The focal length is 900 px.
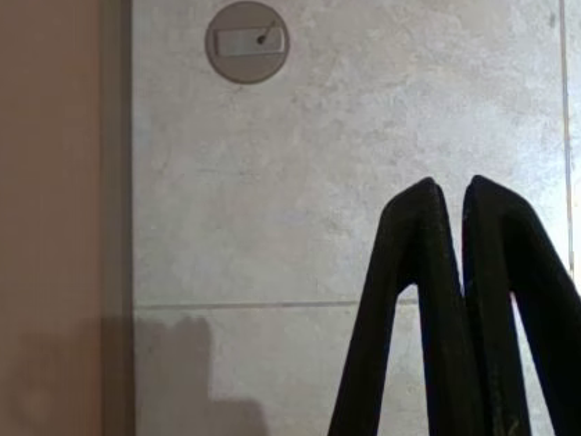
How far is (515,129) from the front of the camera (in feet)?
2.056

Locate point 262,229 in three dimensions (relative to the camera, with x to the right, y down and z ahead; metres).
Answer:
(-0.020, 0.008, 0.639)

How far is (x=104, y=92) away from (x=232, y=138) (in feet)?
0.301

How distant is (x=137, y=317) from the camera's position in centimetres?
64.3

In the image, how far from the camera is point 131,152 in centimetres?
65.3

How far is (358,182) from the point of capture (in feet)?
2.083

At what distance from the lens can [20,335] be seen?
507 mm

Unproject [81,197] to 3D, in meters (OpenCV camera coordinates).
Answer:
(-0.136, -0.013, 0.601)

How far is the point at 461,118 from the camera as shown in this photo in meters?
0.631

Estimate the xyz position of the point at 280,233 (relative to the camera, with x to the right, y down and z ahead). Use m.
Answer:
(-0.007, 0.011, 0.637)

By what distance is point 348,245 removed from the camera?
633 millimetres

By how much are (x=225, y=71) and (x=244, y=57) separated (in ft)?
0.055

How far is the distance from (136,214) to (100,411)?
0.453ft

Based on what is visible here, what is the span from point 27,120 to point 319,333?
24.0cm

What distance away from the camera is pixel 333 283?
0.631 m

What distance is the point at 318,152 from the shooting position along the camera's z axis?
640 mm
